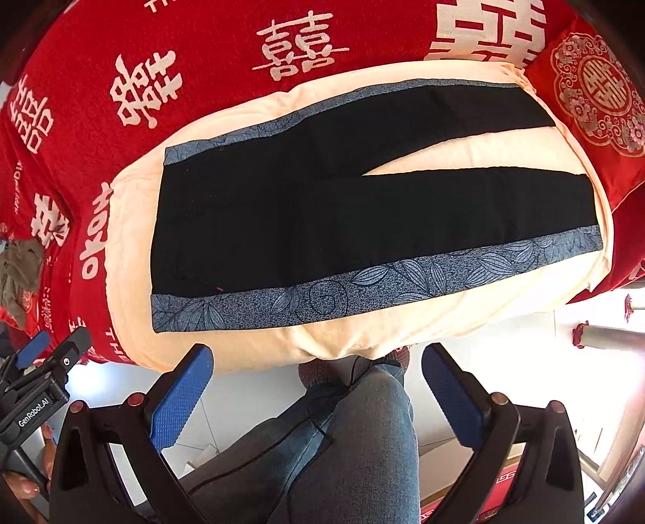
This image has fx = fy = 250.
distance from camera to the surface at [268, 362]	0.386 meters
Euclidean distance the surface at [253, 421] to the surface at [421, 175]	0.941 meters
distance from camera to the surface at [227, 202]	0.368 meters
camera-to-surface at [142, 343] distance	0.390 meters
